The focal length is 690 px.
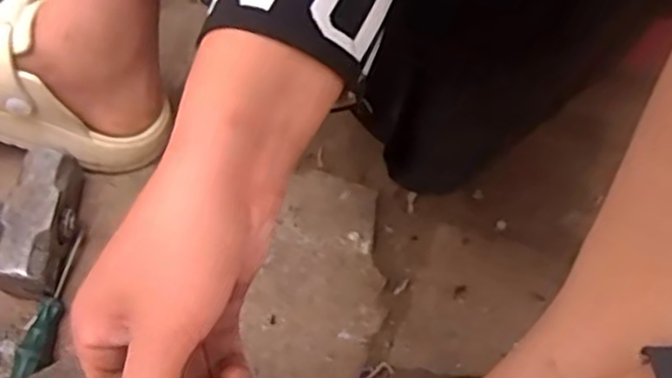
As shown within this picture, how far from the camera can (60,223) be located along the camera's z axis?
469 mm

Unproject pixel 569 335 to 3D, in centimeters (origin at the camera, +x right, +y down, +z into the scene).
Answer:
(9.0, 5.9, 28.9)

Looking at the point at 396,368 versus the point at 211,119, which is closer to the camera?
the point at 211,119

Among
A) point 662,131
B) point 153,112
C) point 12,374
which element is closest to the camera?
point 662,131

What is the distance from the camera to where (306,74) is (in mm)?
279

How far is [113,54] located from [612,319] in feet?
1.163

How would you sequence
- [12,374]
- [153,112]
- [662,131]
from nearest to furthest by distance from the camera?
[662,131] < [12,374] < [153,112]

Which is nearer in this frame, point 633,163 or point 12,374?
point 633,163

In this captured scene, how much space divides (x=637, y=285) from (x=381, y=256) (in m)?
0.278

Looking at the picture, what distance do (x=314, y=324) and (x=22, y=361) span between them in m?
0.199

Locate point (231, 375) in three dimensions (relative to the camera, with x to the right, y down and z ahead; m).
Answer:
(-0.042, 0.074, 0.268)

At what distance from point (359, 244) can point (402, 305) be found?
0.056m

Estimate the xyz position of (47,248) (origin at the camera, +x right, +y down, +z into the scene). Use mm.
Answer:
(-200, 40, 454)

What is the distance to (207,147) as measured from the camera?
255 mm

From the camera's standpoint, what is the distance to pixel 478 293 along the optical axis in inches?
19.94

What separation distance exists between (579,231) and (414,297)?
131mm

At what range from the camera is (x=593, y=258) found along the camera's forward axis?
0.927 ft

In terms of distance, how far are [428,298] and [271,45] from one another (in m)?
0.283

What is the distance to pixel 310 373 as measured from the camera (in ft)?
1.505

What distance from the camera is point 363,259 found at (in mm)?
514

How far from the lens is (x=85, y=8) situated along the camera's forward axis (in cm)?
44.6

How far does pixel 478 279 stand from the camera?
0.512m

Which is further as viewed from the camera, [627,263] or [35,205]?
[35,205]
